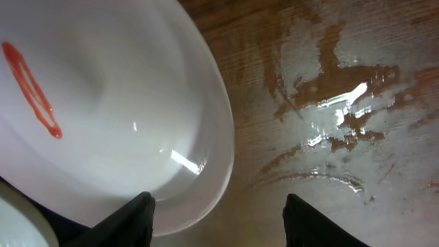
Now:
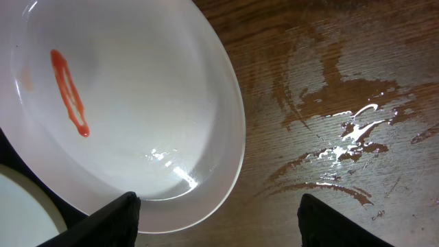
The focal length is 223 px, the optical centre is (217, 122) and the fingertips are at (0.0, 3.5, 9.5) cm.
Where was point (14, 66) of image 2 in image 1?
out of view
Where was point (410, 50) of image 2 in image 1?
[416, 31]
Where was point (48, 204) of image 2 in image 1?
[35, 214]
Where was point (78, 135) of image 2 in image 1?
[50, 136]
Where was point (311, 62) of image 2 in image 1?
[307, 48]
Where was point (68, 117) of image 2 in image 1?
[36, 118]
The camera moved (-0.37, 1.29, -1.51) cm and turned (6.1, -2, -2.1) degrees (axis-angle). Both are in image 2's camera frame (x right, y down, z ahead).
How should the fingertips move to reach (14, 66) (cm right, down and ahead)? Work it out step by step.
Same point in image 1: out of view, so can't triangulate
Estimated depth ≈ 15.9 cm
Right of the camera ≈ -14.6 cm
Down from the camera ≈ -4.1 cm
From the fingertips = (right, down, depth) - fingertips = (-14.6, -4.1, 15.9) - (0.0, 3.5, 9.5) = (-14.6, -7.6, 6.4) cm
Between the fingers? no
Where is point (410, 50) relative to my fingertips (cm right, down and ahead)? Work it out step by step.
Same point in image 1: (416, 31)
Lens distortion: small
Without the rotation = (416, 31) rotated by (-6.1, 2, 2.1) degrees = (426, 63)
Shift in x = 426 - 410 = 16 px
Pixels from centre = 426 - 217 = 209 px
Depth = (focal length · move right - pixels from centre · move ahead) / shift = (223 · (-0.37) - 209 · (-1.51)) / 16 = (-82.51 - (-315.59)) / 16 = 233.08 / 16 = 14.6 cm
Right of the camera ≈ 12.8 cm
Down from the camera ≈ -4.8 cm
From the fingertips = (right, down, depth) - fingertips = (12.8, -4.8, 14.6) - (0.0, 3.5, 9.5) = (12.8, -8.3, 5.1) cm
Between the fingers? no
